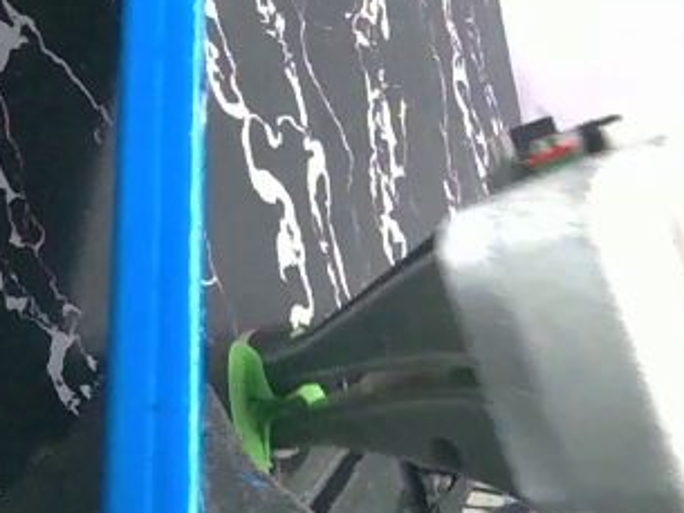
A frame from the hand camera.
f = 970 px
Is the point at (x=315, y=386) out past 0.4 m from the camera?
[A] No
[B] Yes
[A] No
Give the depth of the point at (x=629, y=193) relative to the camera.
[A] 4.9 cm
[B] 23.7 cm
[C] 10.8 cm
[C] 10.8 cm
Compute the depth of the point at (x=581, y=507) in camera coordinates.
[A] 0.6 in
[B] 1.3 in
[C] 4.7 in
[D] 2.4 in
[C] 4.7 in
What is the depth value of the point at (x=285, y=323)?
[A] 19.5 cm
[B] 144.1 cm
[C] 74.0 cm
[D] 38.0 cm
[D] 38.0 cm
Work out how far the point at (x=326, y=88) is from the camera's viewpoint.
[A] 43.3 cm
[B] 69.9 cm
[A] 43.3 cm
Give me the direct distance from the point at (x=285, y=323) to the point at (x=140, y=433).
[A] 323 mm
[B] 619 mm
[A] 323 mm
